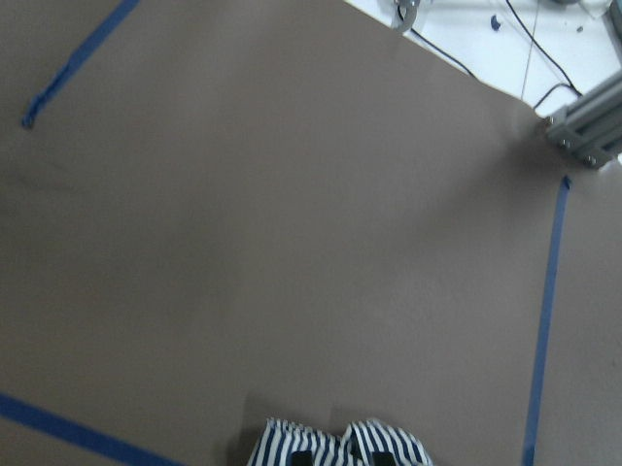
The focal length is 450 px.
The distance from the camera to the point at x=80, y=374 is 243 millimeters.
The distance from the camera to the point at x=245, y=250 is 297 millimeters.
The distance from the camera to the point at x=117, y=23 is 323 millimeters.
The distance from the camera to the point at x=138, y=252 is 274 millimeters.
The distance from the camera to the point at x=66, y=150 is 281 millimeters.
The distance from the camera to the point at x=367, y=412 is 286 millimeters.
